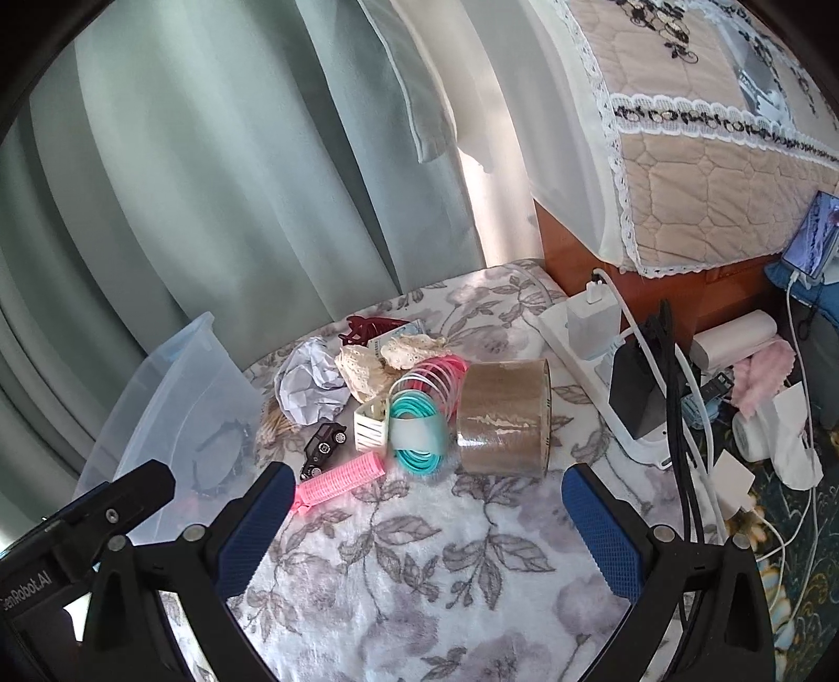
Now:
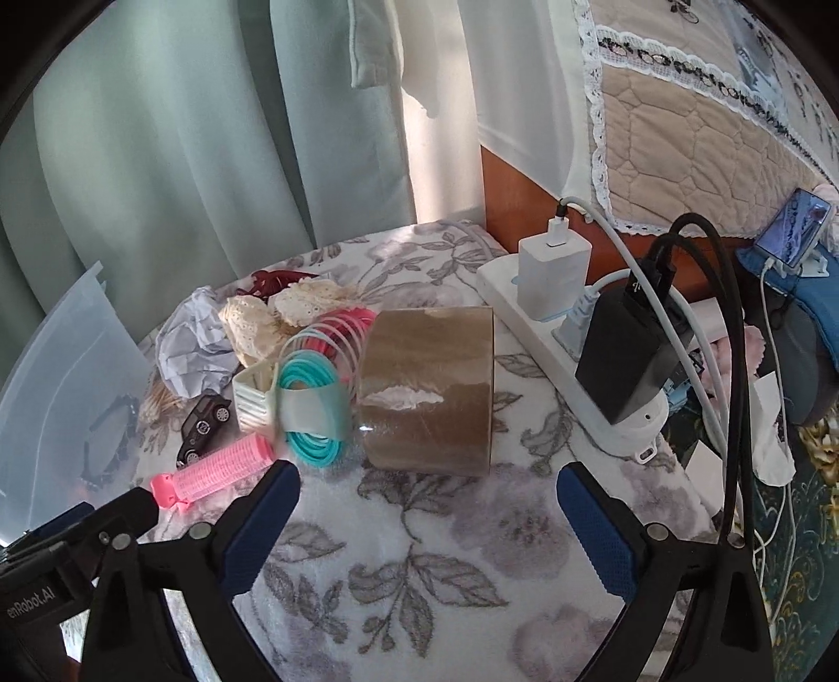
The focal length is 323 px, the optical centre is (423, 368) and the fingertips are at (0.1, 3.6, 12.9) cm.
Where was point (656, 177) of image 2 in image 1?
[677, 224]
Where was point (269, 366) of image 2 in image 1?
[380, 401]
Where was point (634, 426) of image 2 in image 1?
[653, 440]
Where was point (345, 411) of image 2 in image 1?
[444, 433]
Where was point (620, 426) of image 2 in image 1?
[642, 440]
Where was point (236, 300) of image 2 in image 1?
[348, 350]
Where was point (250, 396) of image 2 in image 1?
[368, 424]
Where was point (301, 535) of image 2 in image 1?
[407, 525]
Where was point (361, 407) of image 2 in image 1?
[459, 432]
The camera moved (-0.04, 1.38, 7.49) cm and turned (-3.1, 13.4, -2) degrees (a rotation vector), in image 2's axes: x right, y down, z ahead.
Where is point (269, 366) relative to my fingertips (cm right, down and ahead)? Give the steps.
Same point in image 1: (380, 401)
Lens distortion: too large to triangulate
Estimated depth ~ 20.7 cm
Right of the camera ~ -10.7 cm
Down from the camera ~ -0.1 cm
Offset = (right, down, depth) - fingertips = (-10.7, -0.1, 20.7) - (0.1, 3.6, 12.9) = (-10.8, -3.7, 7.8) cm
Would closing now pinch that exact spot? no
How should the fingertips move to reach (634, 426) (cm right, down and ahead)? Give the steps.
Same point in image 1: (653, 440)
Lens distortion: too large to triangulate
Estimated depth ~ 15.3 cm
Right of the camera ~ 12.0 cm
Down from the camera ~ 3.3 cm
Offset = (right, down, depth) - fingertips = (12.0, 3.3, 15.3) - (0.1, 3.6, 12.9) = (11.9, -0.3, 2.4) cm
Would closing now pinch that exact spot? no
